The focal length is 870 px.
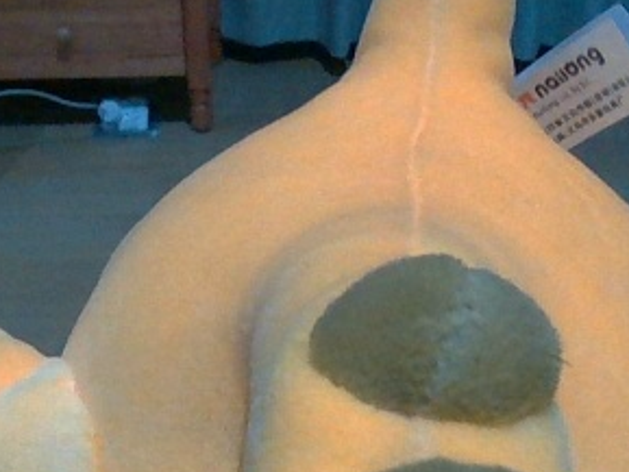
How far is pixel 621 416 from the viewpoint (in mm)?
118

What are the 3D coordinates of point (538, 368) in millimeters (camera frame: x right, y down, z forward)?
(18, 11, 70)

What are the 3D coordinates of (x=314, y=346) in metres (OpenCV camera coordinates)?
(0.000, 0.009, 0.074)

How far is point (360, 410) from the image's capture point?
0.229 feet

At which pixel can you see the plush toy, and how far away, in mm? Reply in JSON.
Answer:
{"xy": [410, 344], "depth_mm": 69}

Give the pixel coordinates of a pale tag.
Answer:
[590, 77]

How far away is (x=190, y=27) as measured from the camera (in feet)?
4.59

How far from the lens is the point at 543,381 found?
0.07 m

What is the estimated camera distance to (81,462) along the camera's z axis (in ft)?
0.39

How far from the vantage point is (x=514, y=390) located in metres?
0.07

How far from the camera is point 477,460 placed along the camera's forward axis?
2.61 inches

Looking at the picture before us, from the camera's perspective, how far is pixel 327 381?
7.2 cm
